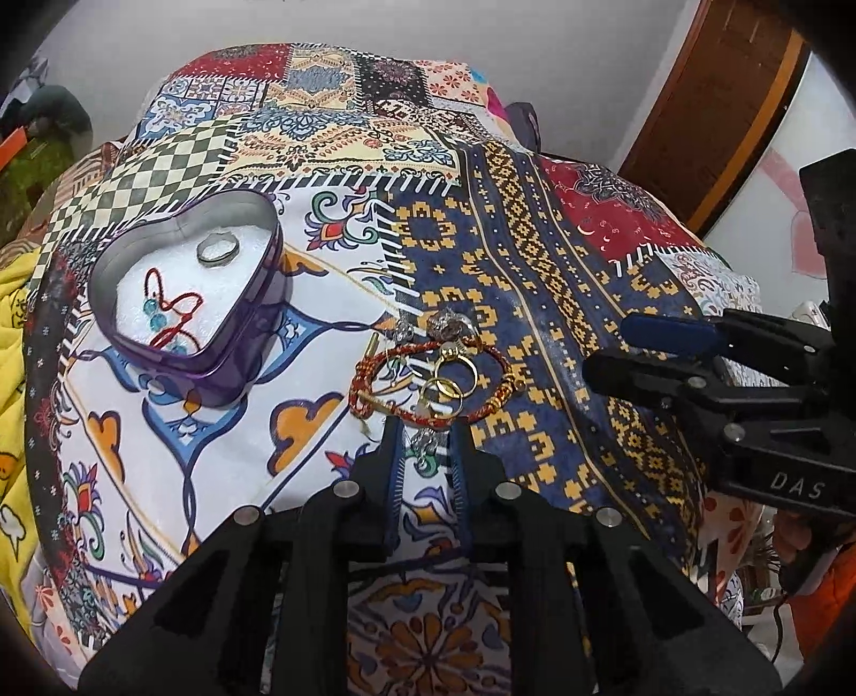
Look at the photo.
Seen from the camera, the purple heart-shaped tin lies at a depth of 0.09 meters.
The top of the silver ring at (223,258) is 0.02 meters above the bed.
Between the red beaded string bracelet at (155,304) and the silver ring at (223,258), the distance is 0.04 meters.
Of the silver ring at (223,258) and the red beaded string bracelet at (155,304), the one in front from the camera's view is the red beaded string bracelet.
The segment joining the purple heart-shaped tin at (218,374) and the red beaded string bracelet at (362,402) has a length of 0.05 meters.
